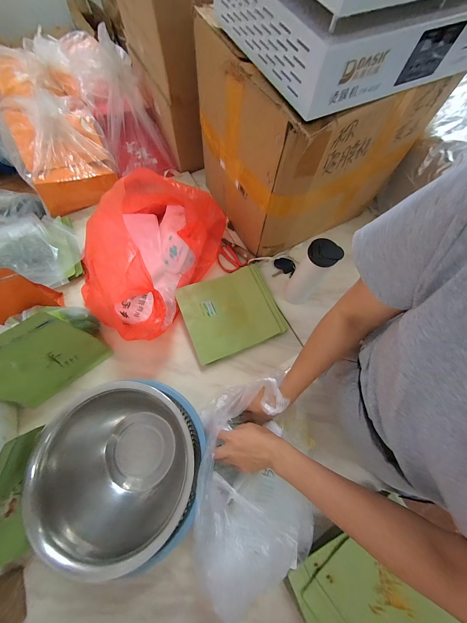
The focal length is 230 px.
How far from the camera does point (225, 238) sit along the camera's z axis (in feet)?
2.423

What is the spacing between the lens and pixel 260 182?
1.542 ft

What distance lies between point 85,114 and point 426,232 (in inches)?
39.07

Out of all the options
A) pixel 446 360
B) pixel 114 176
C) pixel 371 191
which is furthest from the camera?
pixel 114 176

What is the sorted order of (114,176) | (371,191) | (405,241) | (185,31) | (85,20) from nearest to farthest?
(405,241) < (185,31) < (371,191) < (114,176) < (85,20)

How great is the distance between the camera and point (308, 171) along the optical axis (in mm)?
425

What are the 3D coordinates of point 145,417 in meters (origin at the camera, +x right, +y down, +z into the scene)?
(-0.221, 0.267, 0.569)

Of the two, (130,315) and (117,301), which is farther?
(130,315)

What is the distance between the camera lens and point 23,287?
52.5cm

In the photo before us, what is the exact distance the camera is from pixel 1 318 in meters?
0.526

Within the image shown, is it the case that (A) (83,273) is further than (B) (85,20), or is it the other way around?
(B) (85,20)

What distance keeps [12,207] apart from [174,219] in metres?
1.222

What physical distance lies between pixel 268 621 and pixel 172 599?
0.189 m

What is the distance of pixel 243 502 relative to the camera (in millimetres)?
373

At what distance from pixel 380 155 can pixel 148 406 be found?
794mm

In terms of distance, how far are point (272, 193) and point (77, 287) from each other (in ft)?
1.980

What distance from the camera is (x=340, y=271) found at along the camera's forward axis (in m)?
0.710

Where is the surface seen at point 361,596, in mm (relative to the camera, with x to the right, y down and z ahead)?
(241, 538, 427)

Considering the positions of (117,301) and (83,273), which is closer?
(117,301)

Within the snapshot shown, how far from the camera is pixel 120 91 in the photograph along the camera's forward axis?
71.0 centimetres

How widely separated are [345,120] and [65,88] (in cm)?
102.6

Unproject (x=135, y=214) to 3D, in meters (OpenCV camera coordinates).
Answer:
(-0.297, -0.294, 0.685)

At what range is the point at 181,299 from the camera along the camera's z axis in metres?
0.616
